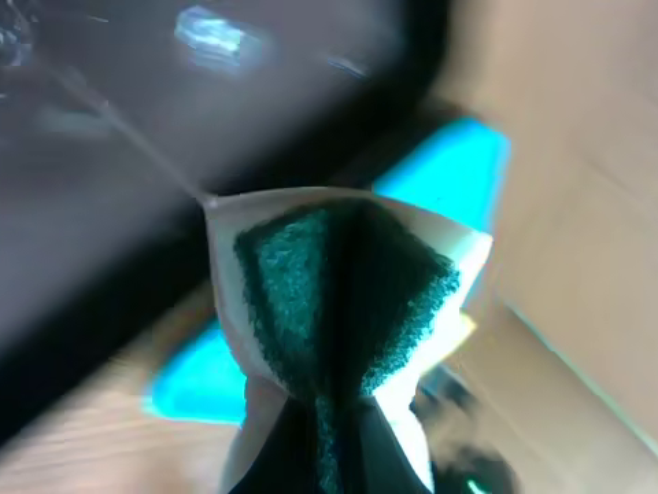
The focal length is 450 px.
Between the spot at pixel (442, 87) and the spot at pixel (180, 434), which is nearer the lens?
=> the spot at pixel (442, 87)
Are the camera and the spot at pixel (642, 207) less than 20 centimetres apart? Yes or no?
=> no
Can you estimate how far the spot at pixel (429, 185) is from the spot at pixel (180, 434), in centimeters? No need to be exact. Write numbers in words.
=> thirty-one centimetres
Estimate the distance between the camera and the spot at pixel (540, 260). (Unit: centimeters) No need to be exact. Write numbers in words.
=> eighty-five centimetres
